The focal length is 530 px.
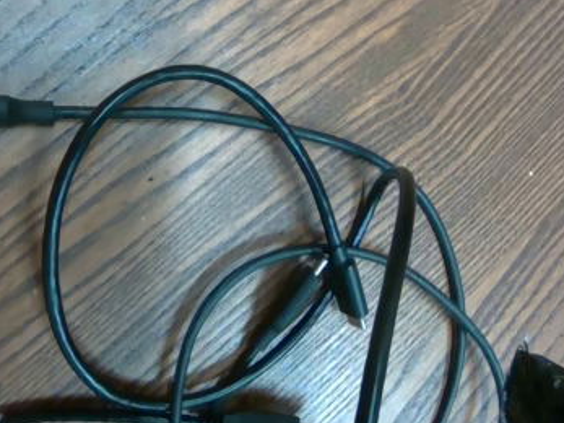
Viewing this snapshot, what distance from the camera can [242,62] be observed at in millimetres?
181

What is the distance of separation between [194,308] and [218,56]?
0.09m

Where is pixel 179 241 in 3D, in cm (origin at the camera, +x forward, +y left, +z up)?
(18.2, 3.6, -1.0)

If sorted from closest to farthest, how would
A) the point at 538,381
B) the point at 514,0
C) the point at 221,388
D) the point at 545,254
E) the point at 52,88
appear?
the point at 538,381 < the point at 52,88 < the point at 221,388 < the point at 514,0 < the point at 545,254

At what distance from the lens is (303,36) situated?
0.615ft

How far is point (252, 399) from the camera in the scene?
20.1 cm

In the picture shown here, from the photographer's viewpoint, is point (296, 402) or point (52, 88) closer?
point (52, 88)

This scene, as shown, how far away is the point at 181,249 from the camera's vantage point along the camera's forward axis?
0.18 meters

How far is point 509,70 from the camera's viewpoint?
222 mm

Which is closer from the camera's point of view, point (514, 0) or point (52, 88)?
point (52, 88)

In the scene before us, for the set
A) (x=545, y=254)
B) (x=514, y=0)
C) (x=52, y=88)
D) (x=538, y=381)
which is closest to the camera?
(x=538, y=381)

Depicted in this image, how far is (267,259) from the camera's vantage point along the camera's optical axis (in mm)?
190

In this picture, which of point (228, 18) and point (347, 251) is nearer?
point (228, 18)

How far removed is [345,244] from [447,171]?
0.06 m

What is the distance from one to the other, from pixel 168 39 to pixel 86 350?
107 millimetres

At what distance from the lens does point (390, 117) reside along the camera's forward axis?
20.5 centimetres

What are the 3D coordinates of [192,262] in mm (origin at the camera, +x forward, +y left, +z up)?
(185, 32, -18)

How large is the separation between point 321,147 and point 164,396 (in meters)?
0.11

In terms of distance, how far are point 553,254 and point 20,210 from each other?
222 mm

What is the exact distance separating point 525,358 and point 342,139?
4.54 inches

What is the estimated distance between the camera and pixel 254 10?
18.0cm

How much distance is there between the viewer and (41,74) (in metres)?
0.16

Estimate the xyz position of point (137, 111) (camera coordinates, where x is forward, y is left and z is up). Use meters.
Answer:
(0.169, 0.047, 0.032)
